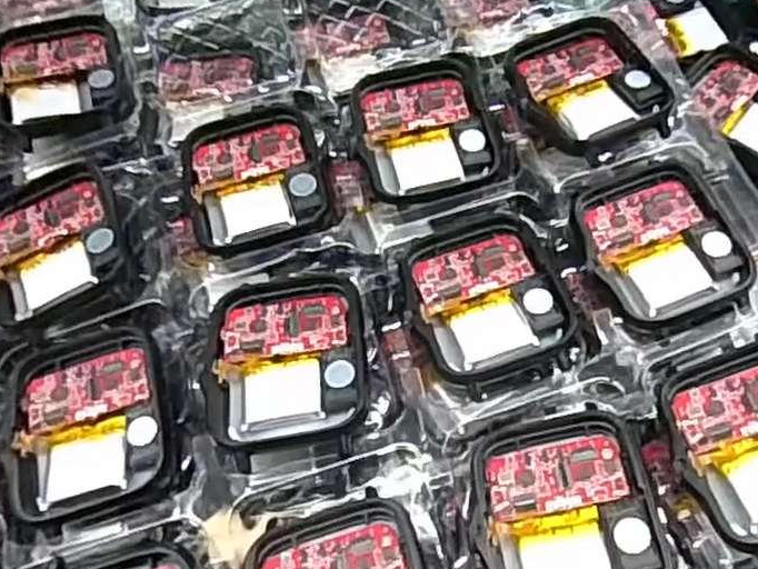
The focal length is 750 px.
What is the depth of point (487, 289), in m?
0.190
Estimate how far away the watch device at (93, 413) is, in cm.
18.1
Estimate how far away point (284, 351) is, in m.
0.180
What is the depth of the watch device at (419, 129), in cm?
21.7
